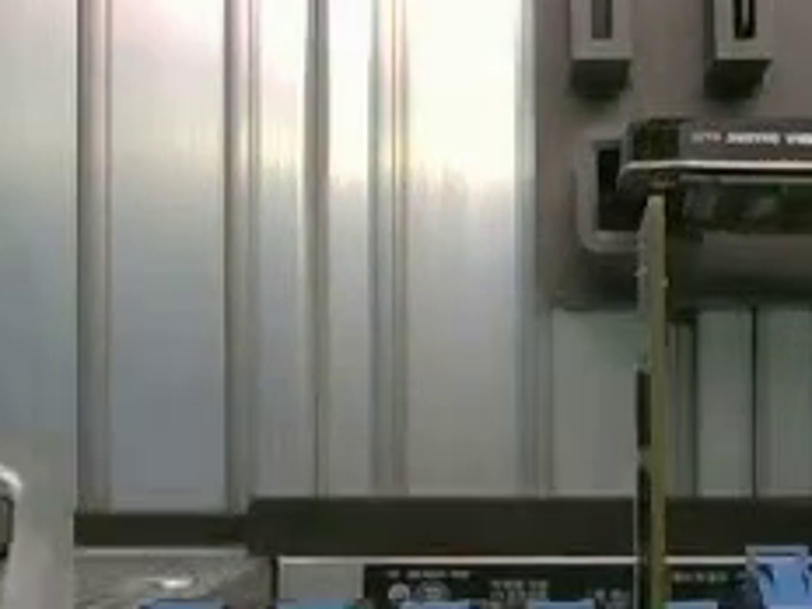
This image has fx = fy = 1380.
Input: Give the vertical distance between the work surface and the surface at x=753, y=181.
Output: 3 in.
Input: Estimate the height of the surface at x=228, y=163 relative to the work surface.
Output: 0 in.
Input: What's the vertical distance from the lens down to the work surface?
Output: 15 in.
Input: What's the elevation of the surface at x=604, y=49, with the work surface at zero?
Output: 1 in.
